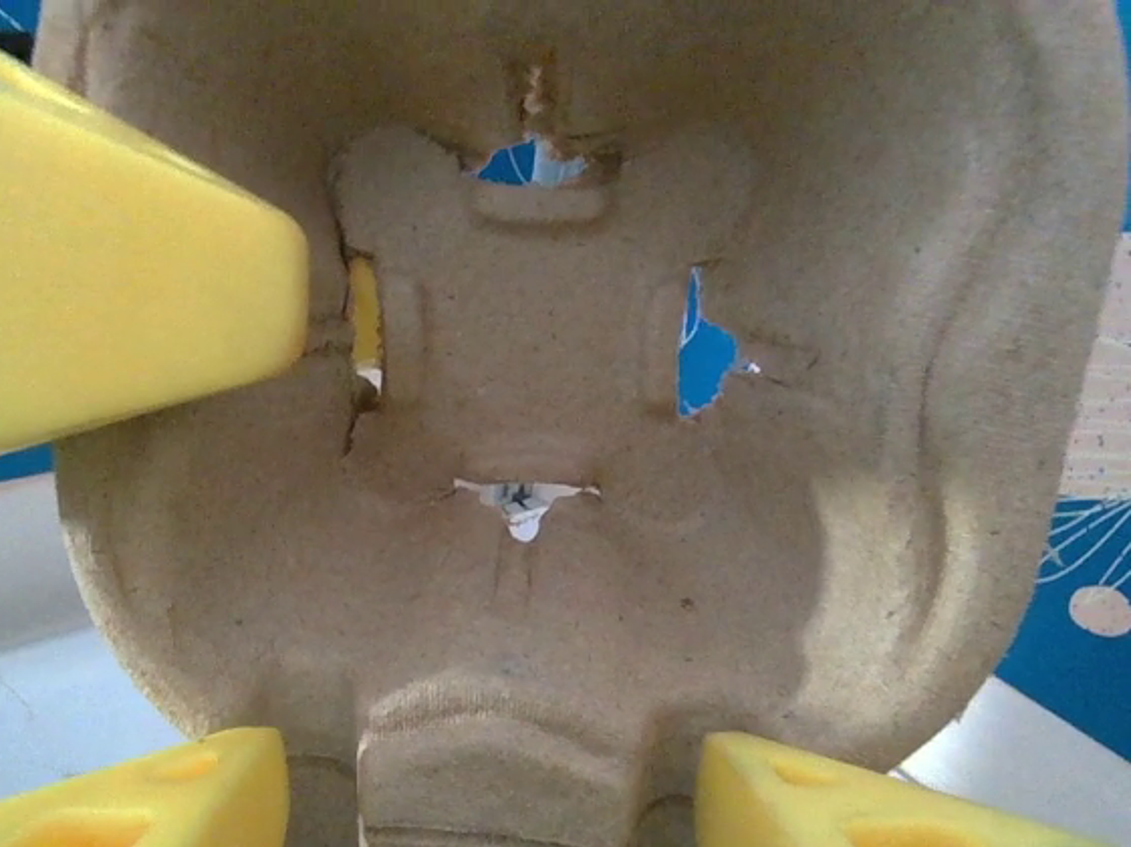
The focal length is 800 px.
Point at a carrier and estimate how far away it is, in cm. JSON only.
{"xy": [547, 545], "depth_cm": 11.0}
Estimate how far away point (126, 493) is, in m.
0.09
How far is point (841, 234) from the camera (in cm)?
8.7
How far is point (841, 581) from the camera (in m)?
0.09
